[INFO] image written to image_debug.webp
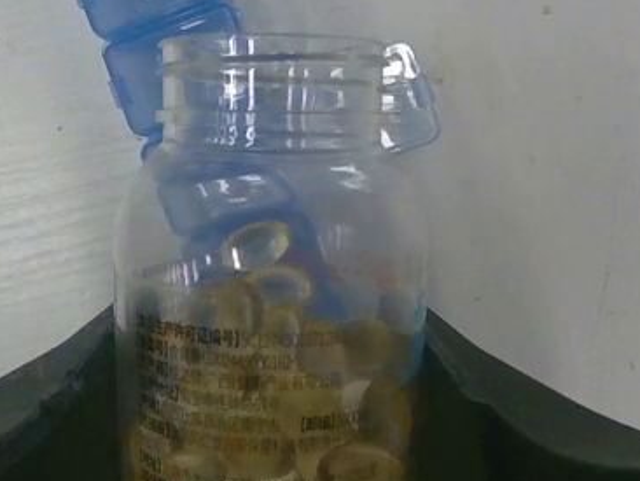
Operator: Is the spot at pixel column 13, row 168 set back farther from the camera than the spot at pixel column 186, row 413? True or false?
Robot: True.
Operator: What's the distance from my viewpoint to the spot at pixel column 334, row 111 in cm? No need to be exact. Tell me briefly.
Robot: The depth is 10 cm.
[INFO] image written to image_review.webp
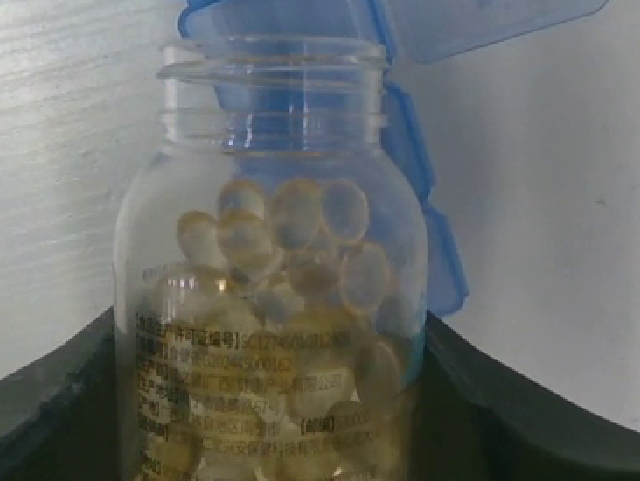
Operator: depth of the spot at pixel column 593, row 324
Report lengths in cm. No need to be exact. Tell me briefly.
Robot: It's roughly 19 cm from the lens.
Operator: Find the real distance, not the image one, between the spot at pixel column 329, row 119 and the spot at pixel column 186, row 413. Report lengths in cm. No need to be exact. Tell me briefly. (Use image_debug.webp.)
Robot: Close to 5 cm.
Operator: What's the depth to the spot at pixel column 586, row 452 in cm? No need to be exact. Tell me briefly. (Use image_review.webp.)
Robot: Roughly 7 cm from the viewpoint.
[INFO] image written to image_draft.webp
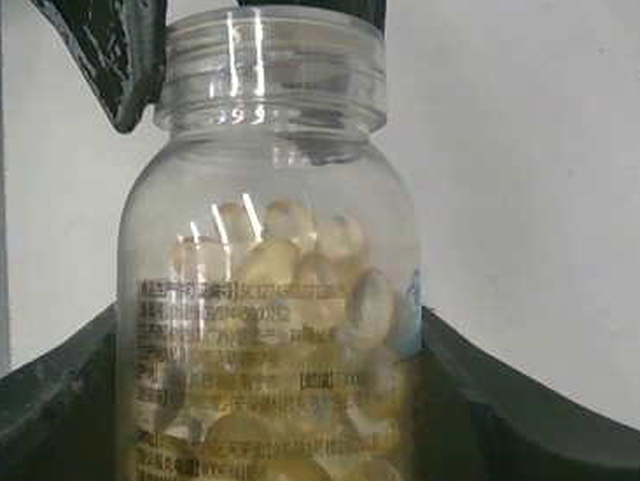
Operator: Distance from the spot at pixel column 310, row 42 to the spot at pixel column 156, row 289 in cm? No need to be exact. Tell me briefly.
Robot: roughly 4 cm
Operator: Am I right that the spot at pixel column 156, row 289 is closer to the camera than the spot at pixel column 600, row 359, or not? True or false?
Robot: True.
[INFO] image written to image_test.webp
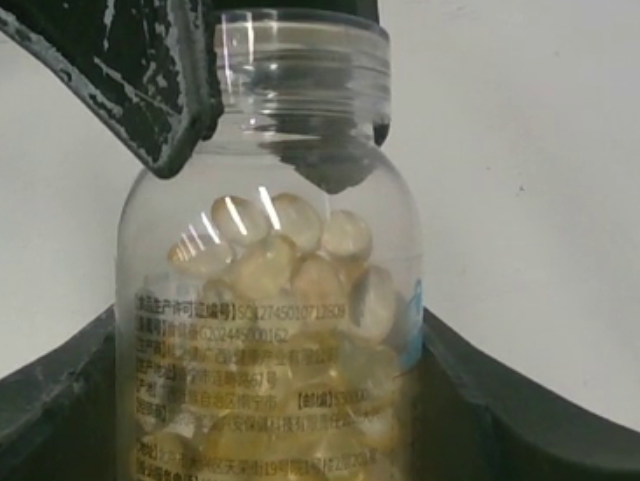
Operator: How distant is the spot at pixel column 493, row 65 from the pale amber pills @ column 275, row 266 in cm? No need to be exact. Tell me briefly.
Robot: It's about 54 cm.
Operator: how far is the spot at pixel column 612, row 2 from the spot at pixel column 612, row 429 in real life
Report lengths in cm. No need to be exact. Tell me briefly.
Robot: 68 cm or so.
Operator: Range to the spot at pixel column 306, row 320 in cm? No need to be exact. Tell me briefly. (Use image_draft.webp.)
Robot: That's 9 cm.
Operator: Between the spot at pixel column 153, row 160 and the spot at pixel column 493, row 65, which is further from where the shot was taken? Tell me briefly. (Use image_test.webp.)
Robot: It's the spot at pixel column 493, row 65.
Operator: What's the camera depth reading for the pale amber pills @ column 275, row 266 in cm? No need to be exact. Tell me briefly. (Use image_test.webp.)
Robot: That's 9 cm.
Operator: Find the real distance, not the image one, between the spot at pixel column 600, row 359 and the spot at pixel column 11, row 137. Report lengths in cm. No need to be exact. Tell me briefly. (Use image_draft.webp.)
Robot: About 39 cm.
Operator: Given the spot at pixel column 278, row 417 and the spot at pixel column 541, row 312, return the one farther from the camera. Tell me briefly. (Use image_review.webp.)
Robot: The spot at pixel column 541, row 312.
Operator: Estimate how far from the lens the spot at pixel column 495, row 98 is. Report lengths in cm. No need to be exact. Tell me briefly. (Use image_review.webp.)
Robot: Somewhere near 16 cm.
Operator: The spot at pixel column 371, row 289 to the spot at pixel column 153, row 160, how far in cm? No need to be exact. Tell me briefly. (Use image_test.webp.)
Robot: Estimated: 4 cm.
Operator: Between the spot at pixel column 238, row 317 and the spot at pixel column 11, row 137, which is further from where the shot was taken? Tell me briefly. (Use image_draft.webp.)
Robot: The more distant is the spot at pixel column 11, row 137.
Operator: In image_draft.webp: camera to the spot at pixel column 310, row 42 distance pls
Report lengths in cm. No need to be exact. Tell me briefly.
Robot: 10 cm from the camera.
